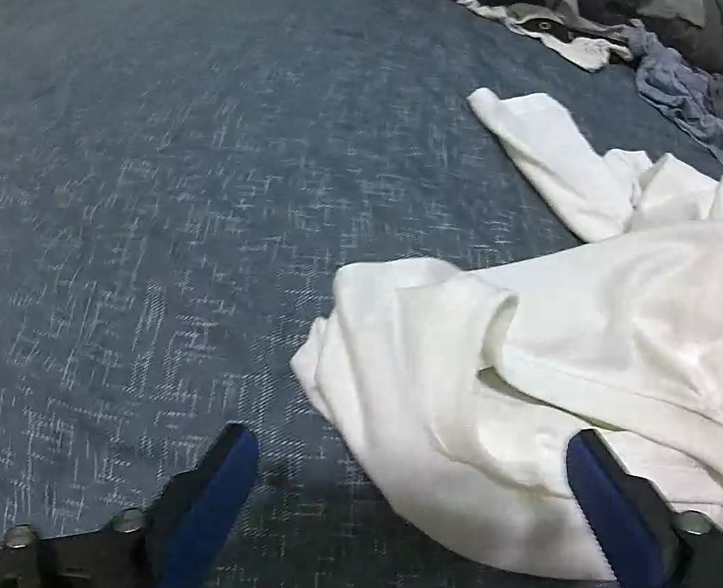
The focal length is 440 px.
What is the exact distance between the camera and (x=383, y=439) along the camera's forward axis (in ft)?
0.440

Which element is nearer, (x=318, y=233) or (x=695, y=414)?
(x=695, y=414)

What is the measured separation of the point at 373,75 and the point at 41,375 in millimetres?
295

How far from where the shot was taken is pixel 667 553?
5.5cm

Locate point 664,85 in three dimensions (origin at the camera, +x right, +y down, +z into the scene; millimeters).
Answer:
(372, -271, 411)

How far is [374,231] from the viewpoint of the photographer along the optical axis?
22.2 centimetres

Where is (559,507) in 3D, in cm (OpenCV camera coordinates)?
(7.0, 7.8, 13.4)

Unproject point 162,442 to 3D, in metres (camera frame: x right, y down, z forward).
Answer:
(-0.080, 0.057, 0.154)

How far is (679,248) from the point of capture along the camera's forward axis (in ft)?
0.560

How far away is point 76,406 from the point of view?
152mm

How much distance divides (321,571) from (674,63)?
2.173 ft

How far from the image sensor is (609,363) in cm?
16.9

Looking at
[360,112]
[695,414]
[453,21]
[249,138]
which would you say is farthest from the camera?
[453,21]

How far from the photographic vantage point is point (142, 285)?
0.186 metres

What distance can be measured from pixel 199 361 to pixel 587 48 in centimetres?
55.1

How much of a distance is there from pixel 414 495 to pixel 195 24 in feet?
1.329

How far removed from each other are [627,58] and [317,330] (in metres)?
0.577

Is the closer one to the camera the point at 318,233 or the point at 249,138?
the point at 318,233

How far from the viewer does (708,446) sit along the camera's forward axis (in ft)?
0.433

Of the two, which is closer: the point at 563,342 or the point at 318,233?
the point at 563,342

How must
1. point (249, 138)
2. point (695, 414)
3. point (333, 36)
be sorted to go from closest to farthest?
1. point (695, 414)
2. point (249, 138)
3. point (333, 36)

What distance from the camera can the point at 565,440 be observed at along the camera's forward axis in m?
0.154

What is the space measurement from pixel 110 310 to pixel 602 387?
219mm
